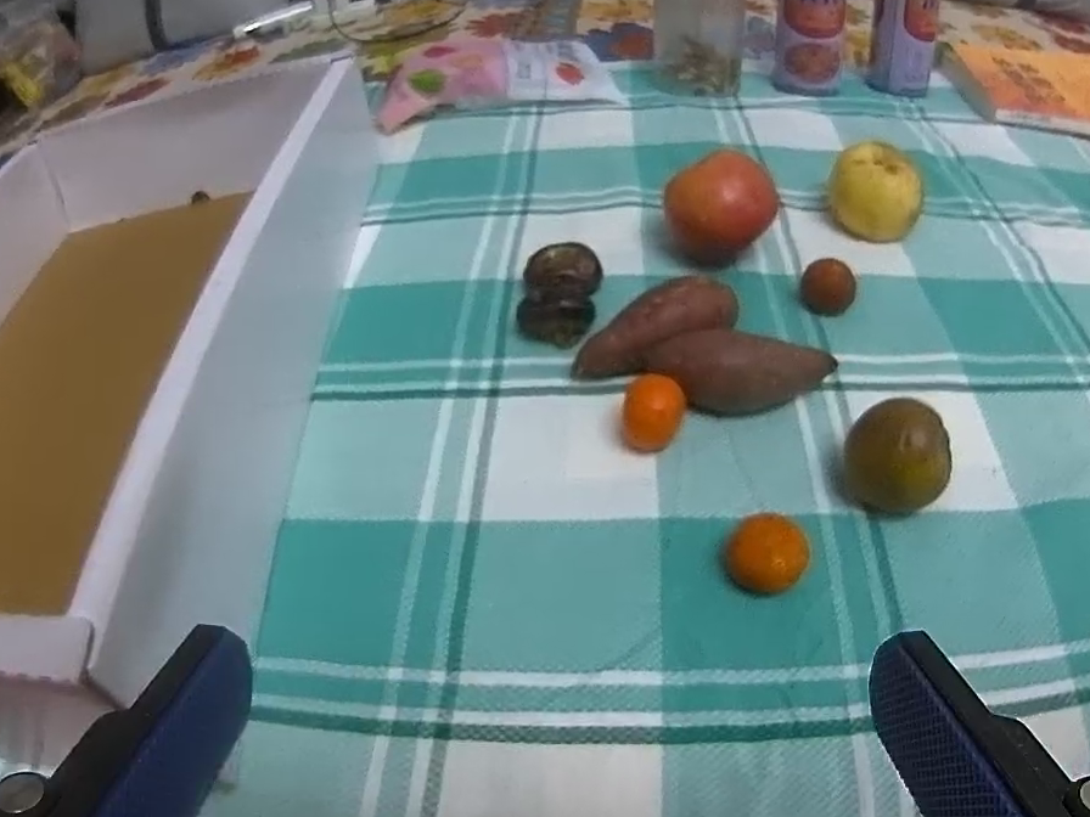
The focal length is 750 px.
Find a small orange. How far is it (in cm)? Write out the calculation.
Position in the image: (764, 556)
Edges: (746, 588), (788, 518)
Apparent span = √((788 - 746)² + (588 - 518)²) = 82 px
Actual span ≈ 3.1 cm
Distance from the camera = focal length · actual span / apparent span = 750 · 3.1 / 82 = 28.4 cm
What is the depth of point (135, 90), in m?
1.117
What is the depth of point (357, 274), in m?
0.462
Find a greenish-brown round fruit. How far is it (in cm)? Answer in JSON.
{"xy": [900, 445], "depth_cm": 27.9}
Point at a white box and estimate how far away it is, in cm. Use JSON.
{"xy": [102, 165], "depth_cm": 52.8}
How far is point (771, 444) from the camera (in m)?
0.335
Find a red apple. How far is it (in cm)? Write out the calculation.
Position in the image: (718, 204)
Edges: (685, 169), (750, 243)
Apparent span = √((750 - 685)² + (243 - 169)²) = 98 px
Actual span ≈ 5.5 cm
Distance from the camera = focal length · actual span / apparent span = 750 · 5.5 / 98 = 42.1 cm
